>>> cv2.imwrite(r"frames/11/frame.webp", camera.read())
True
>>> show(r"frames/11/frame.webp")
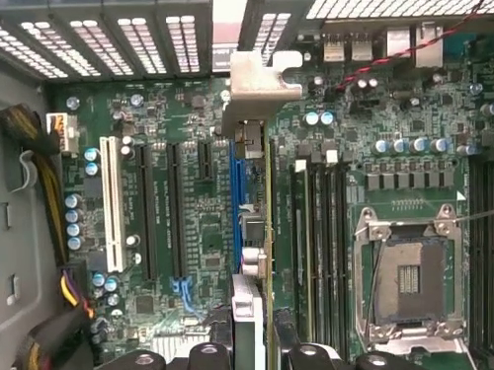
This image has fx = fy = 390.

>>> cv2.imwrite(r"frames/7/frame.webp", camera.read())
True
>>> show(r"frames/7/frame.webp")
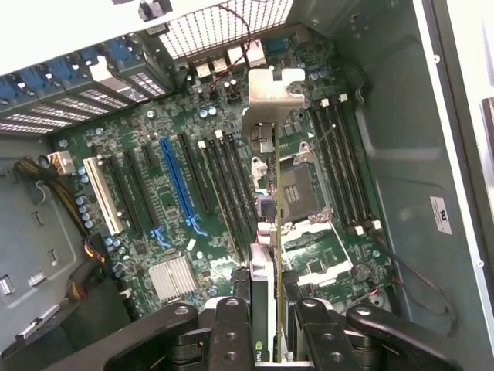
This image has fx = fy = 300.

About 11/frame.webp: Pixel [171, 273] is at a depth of 10.1 inches.
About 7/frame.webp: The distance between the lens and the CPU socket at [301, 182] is 13.4 inches.
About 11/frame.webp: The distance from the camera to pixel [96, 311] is 10.0 inches.
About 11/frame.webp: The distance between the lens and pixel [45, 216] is 9.4 inches.
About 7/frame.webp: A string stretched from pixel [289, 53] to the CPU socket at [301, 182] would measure 5.5 inches.
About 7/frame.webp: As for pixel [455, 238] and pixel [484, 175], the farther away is pixel [455, 238].
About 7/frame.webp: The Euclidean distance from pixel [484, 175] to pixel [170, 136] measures 10.9 inches.
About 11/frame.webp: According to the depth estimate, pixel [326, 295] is 10.4 inches from the camera.
